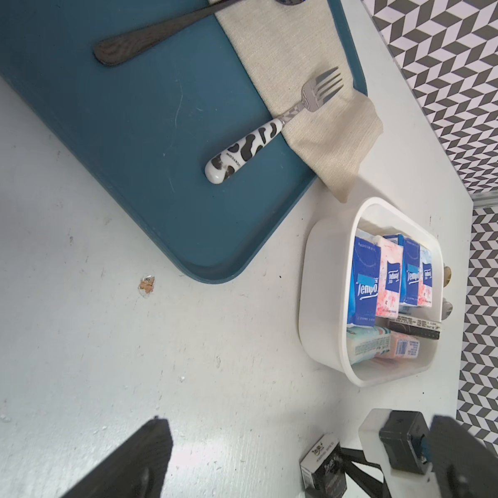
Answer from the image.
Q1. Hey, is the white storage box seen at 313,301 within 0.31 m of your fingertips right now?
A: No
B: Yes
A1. B

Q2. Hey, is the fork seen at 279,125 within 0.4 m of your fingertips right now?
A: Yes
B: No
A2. A

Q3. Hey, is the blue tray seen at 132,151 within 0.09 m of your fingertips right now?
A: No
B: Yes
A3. A

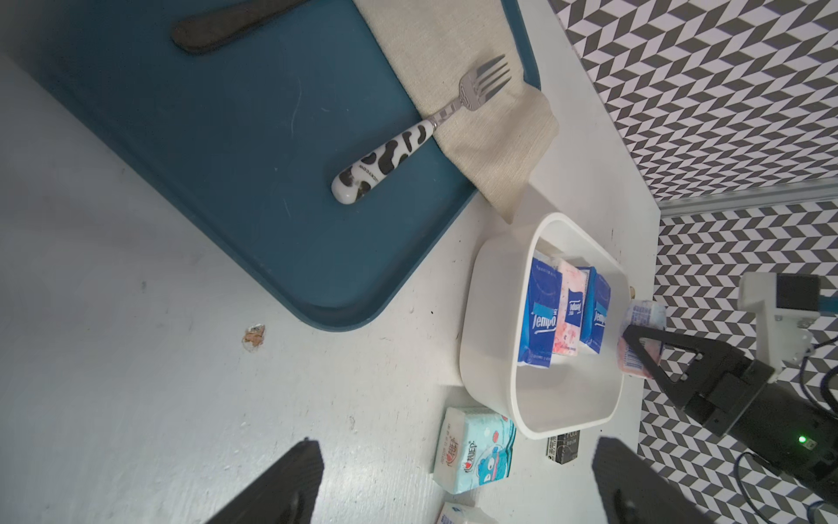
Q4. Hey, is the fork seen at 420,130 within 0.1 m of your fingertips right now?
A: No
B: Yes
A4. A

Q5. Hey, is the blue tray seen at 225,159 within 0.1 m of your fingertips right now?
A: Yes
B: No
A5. B

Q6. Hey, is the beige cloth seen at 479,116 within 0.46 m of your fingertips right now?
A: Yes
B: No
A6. A

